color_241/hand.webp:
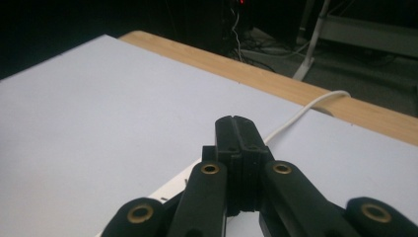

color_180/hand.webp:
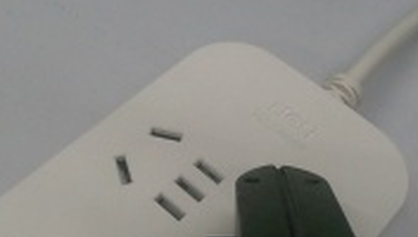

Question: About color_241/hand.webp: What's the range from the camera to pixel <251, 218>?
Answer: ~0.241 m

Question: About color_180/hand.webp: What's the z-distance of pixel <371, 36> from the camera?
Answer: ~0.202 m

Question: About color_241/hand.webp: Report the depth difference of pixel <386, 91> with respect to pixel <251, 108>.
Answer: ~1.161 m

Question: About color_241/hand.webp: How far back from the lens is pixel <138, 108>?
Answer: ~0.371 m

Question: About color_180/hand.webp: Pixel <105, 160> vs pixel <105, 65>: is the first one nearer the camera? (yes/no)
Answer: yes

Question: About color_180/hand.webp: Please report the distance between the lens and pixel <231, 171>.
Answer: ~0.125 m

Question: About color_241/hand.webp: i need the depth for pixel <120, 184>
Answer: ~0.269 m

